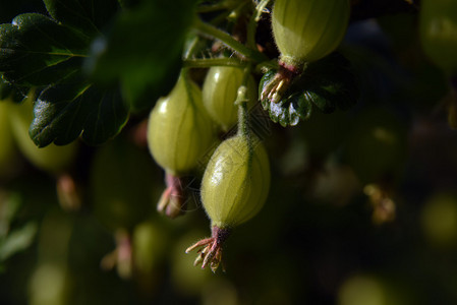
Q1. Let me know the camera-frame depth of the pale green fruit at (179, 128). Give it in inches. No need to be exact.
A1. 6 inches.

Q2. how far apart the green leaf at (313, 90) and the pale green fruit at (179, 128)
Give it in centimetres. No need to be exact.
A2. 3 centimetres.

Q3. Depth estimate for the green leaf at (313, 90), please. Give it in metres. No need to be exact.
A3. 0.15 metres.

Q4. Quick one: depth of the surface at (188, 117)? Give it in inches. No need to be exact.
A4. 6 inches.

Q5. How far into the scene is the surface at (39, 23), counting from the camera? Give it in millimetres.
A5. 155 millimetres.

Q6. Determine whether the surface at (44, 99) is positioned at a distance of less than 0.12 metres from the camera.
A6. No.

